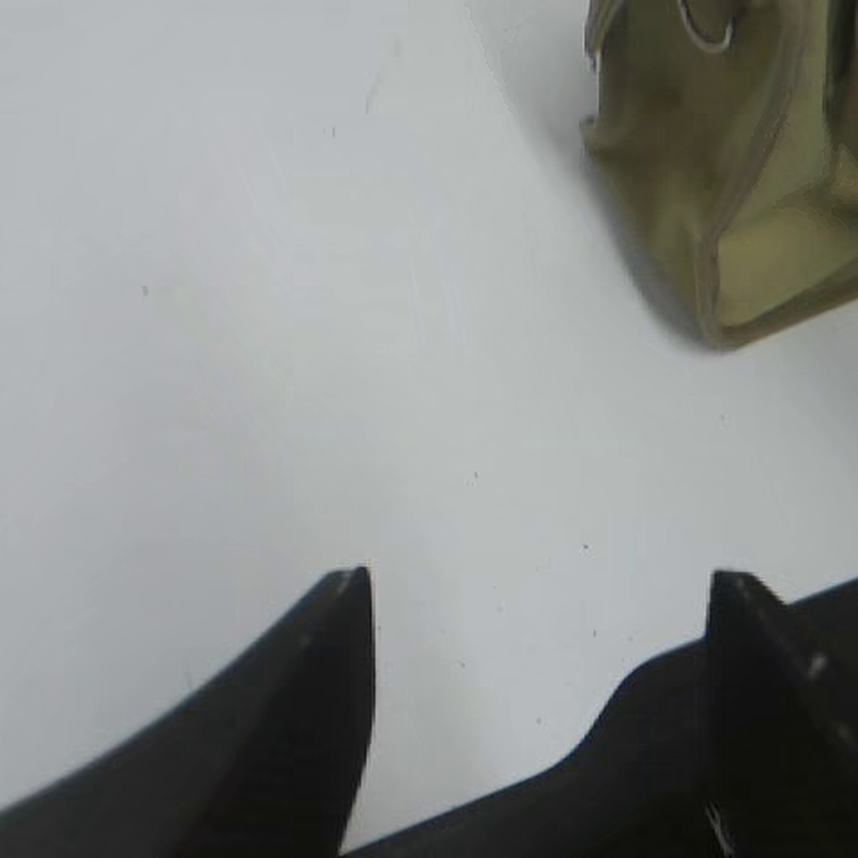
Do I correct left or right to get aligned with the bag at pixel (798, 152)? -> right
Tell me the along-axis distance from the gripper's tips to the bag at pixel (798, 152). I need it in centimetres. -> 25
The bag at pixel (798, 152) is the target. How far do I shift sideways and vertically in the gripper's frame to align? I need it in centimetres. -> right 10 and up 4
